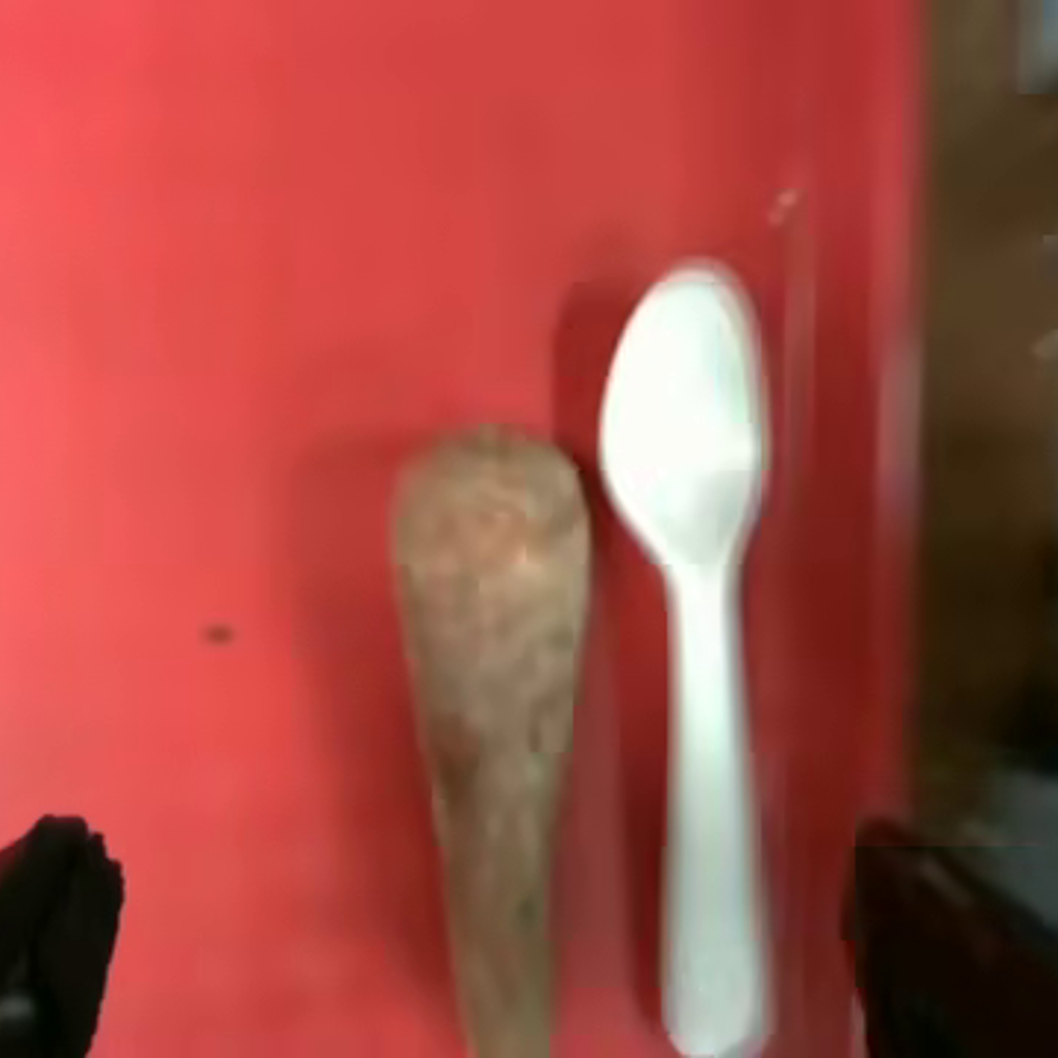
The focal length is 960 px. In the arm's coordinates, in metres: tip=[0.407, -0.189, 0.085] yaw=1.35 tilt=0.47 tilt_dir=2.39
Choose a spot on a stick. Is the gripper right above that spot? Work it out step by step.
Stick: at (495, 680)
Spot straight below the gripper: (357, 685)
Offset right in the image ≈ 0.020 m
Offset up in the image ≈ 0.004 m
Image right, in the arm's axes = (cos(yaw), sin(yaw)) = (cos(1.35), sin(1.35)) = (0.219, 0.976)
Image up, in the arm's axes = (-sin(yaw), cos(yaw)) = (-0.976, 0.219)
Move = offset right · image right + offset up · image up = 0.020 · (0.219, 0.976) + 0.004 · (-0.976, 0.219) = (0.000, 0.020) m
New position = tip + move = (0.407, -0.189) + (0.000, 0.020) = (0.407, -0.169) m
Length of the move = √(0.000² + 0.020²) = 0.02000 m
Lined up (within 0.02 m)? 0.02000 ≥ 0.02, so no
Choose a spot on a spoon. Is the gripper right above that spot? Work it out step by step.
Spoon: at (700, 589)
Spot straight below the gripper: (357, 685)
Offset right in the image ≈ 0.065 m
Offset up in the image ≈ 0.018 m
Image right, in the arm's axes = (cos(yaw), sin(yaw)) = (cos(1.35), sin(1.35)) = (0.219, 0.976)
Image up, in the arm's axes = (-sin(yaw), cos(yaw)) = (-0.976, 0.219)
Move = offset right · image right + offset up · image up = 0.065 · (0.219, 0.976) + 0.018 · (-0.976, 0.219) = (-0.003, 0.067) m
New position = tip + move = (0.407, -0.189) + (-0.003, 0.067) = (0.404, -0.122) m
Length of the move = √((-0.003)² + 0.067²) = 0.067 m
Lined up (within 0.02 m)? 0.067 ≥ 0.02, so no
